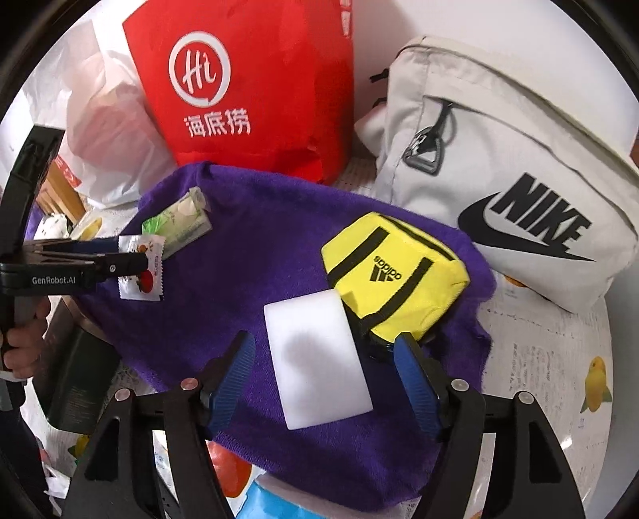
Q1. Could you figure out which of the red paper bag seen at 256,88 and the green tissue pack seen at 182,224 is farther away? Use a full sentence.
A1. Of the red paper bag seen at 256,88 and the green tissue pack seen at 182,224, the more remote from the camera is the green tissue pack.

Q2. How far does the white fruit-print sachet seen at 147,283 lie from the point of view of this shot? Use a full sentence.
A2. Looking through the camera, the white fruit-print sachet seen at 147,283 is about 19 cm away.

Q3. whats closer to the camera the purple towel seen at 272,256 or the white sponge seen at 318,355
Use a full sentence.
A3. Comparing the purple towel seen at 272,256 and the white sponge seen at 318,355, the smaller distance from the camera belongs to the white sponge.

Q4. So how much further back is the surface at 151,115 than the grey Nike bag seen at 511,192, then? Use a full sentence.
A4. The difference in camera distance, the surface at 151,115 minus the grey Nike bag seen at 511,192, is 11 cm.

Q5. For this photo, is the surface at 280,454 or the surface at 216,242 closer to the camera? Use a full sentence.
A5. Of the surface at 280,454 and the surface at 216,242, nearest the camera position is the surface at 280,454.

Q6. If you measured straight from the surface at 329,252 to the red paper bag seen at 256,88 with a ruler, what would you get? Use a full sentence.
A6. Taking depth into account, the surface at 329,252 and the red paper bag seen at 256,88 are 16 cm apart.

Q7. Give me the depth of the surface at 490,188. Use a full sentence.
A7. From where the picture was taken, the surface at 490,188 is about 14 cm away.

